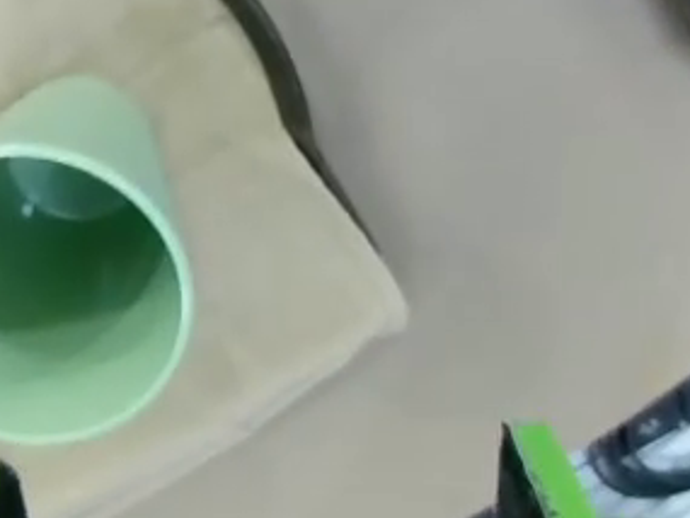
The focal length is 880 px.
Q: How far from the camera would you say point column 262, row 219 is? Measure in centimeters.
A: Somewhere near 38 cm.
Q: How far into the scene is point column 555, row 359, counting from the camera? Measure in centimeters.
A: Somewhere near 49 cm.
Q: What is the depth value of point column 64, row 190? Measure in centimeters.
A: Its depth is about 34 cm.
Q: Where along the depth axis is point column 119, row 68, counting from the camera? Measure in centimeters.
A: The camera is 33 cm from point column 119, row 68.
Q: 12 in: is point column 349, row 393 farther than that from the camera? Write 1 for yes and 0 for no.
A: 1
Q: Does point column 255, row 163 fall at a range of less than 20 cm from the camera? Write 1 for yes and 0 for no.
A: 0
